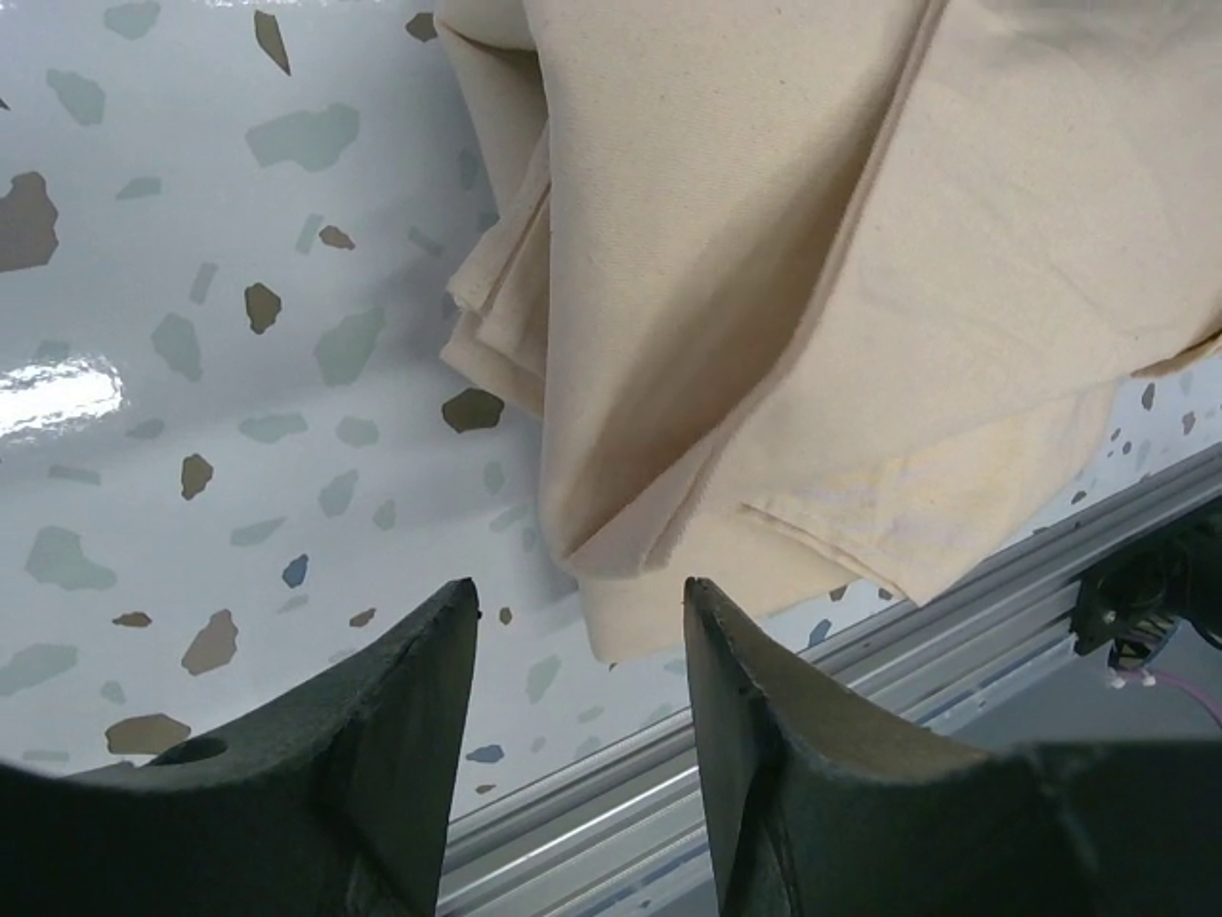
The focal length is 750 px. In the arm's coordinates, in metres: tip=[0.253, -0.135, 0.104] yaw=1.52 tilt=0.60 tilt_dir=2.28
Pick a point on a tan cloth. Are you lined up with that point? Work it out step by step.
Tan cloth: pixel (821, 277)
Where the gripper would land, going straight down: (452, 424)
Error right in the image: about 0.069 m
Error up in the image: about 0.052 m
Image right, in the arm's axes = (cos(yaw), sin(yaw)) = (cos(1.52), sin(1.52)) = (0.051, 0.999)
Image up, in the arm's axes = (-sin(yaw), cos(yaw)) = (-0.999, 0.051)
Move = error right * image right + error up * image up = 0.069 * (0.051, 0.999) + 0.052 * (-0.999, 0.051) = (-0.048, 0.072) m
Target = tip + move = (0.253, -0.135) + (-0.048, 0.072) = (0.205, -0.063) m
Length of the move = sqrt((-0.048)^2 + 0.072^2) = 0.087 m
Lined up (within 0.02 m)? 0.087 >= 0.02, so no
